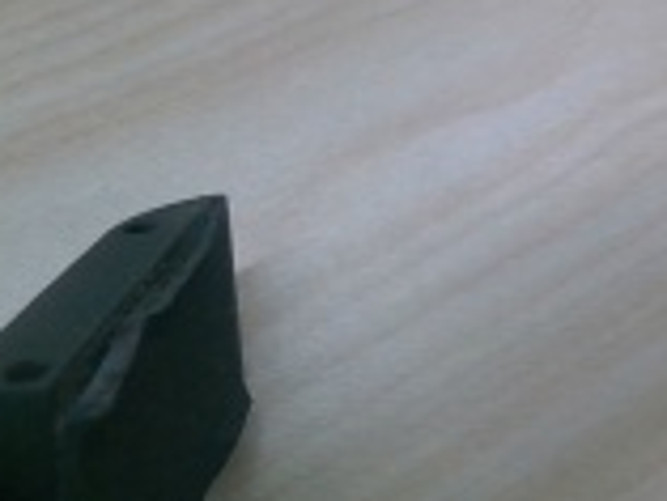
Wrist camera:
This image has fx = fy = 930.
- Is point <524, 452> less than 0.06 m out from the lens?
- no
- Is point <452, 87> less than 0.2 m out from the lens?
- yes
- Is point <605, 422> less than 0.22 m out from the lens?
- yes
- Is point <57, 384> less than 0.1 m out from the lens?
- yes
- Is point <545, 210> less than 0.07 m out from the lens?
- no
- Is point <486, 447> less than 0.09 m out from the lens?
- no
